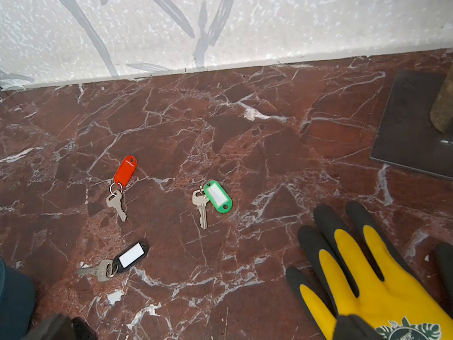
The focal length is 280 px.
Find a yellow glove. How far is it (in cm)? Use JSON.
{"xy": [379, 292], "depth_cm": 23.1}
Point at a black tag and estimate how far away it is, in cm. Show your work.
Position in the image: (135, 251)
Opposite edges: (113, 268), (147, 244)
Size in the image = √((147 - 113)² + (268 - 244)²) = 42 px
Actual size ≈ 5.0 cm
Depth = focal length × actual size / size in the image = 280 × 5.0 / 42 = 33.3 cm
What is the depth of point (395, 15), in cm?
39.5
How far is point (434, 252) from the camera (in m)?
0.25
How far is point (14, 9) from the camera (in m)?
0.55
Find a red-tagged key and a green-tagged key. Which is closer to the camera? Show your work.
Red-tagged key: at (127, 167), depth ≈ 41.6 cm
Green-tagged key: at (215, 193), depth ≈ 35.8 cm
Comparison: 35.8 < 41.6
Closer to the camera: green-tagged key
